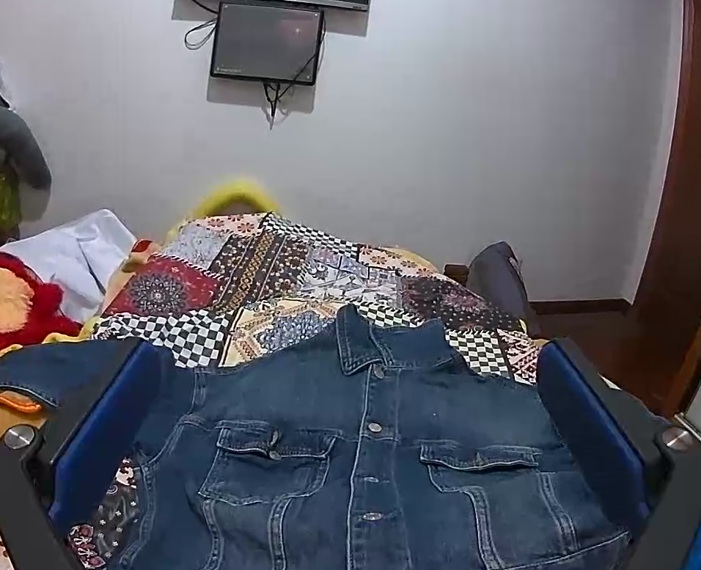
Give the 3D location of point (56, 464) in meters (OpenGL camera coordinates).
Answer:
(-0.054, -0.036, -0.067)

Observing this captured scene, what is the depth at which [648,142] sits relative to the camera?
77.19 inches

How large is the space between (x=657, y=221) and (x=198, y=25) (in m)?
2.469

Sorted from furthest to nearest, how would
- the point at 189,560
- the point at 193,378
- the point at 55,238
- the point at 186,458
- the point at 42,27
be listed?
the point at 42,27 → the point at 55,238 → the point at 193,378 → the point at 186,458 → the point at 189,560

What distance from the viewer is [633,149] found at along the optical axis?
1.961m

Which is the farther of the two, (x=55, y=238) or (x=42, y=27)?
(x=42, y=27)

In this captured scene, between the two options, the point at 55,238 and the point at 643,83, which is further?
the point at 643,83

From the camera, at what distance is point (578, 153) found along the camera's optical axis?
6.301 feet

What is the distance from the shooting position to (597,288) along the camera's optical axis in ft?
7.443

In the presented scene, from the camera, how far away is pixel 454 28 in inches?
63.31

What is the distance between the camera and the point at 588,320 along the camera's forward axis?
7.223 feet

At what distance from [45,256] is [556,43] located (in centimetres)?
212.6

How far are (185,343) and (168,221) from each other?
49.76 inches

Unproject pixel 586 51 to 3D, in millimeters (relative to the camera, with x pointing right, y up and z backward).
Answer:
(1143, 1064, -1719)

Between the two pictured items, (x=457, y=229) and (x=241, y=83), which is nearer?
(x=241, y=83)

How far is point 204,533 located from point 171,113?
162.9 centimetres

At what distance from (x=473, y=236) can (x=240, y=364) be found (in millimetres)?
1575

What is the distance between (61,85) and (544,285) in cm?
246.1

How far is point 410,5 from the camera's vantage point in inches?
60.89

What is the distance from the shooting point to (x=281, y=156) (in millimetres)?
1731

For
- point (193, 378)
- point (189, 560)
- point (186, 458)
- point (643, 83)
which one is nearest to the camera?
point (189, 560)

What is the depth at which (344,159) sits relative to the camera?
1774 mm

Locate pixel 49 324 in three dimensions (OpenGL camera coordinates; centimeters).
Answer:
(-53.5, -9.2, -67.8)
